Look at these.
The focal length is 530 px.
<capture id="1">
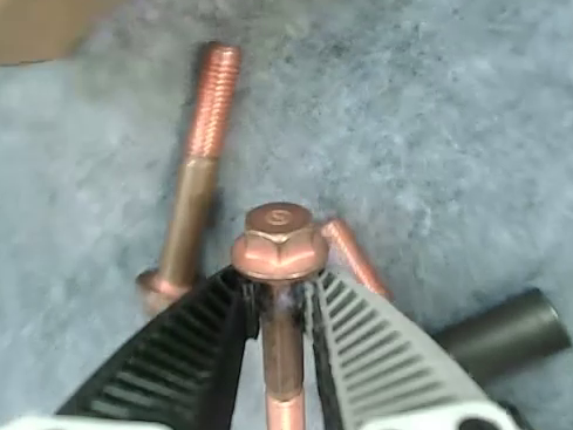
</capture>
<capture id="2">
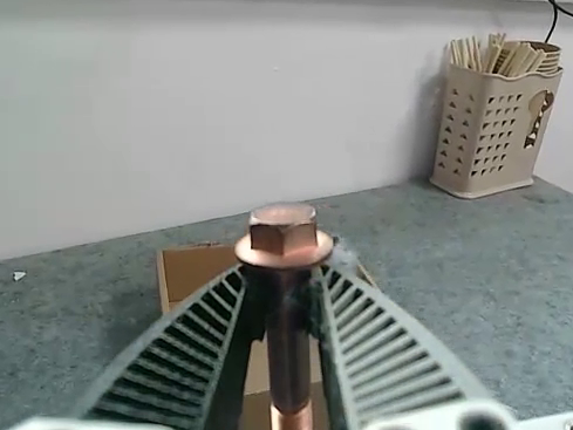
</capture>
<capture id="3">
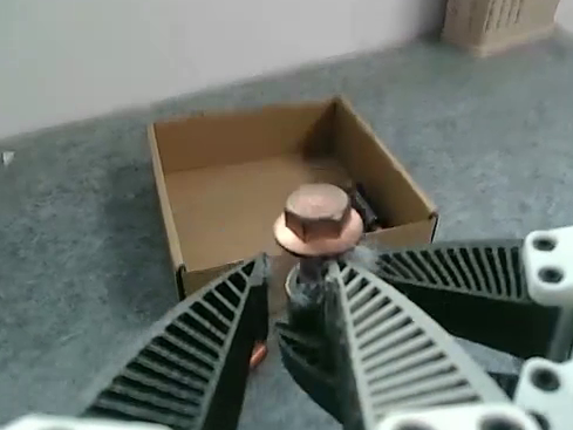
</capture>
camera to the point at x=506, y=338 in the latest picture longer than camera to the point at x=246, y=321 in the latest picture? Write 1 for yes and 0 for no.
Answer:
1
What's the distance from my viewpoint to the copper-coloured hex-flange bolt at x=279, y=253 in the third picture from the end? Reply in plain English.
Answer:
Somewhere near 11.2 centimeters.
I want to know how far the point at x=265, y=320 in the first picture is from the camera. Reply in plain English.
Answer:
11.8 centimeters from the camera.
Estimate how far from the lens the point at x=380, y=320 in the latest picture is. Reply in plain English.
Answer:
Somewhere near 9.9 centimeters.
